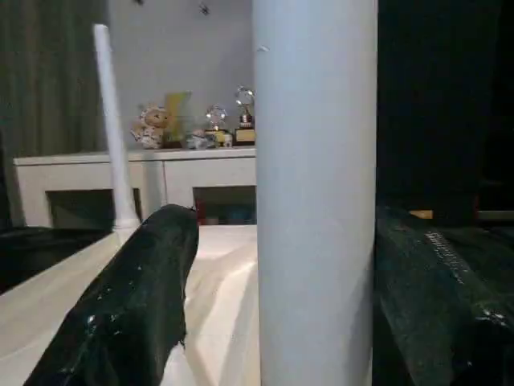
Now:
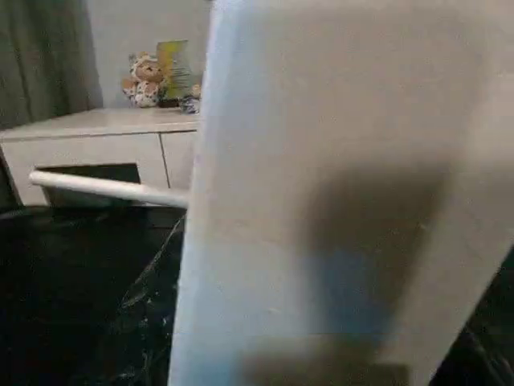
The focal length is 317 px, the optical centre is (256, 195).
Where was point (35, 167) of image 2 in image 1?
[45, 191]
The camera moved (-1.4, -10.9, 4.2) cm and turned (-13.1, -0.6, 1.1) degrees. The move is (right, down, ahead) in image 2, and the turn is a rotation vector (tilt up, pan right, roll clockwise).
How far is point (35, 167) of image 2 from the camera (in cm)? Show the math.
In image 1: (45, 191)
Lens distortion: small
Corrected for the turn = (45, 191) rotated by (13.1, 0.6, -1.1) degrees = (43, 121)
Disparity in y = 121 - 167 = -46 px
Pixels from centre = 121 - 195 = -74 px
Depth = (focal length * move down - pixels from centre * move ahead) / disparity = (317 * (-10.9) - (-74) * 4.2) / (-46) = (-3455.3 - (-310.8)) / (-46) = -3144.5 / (-46) = 68.4 cm
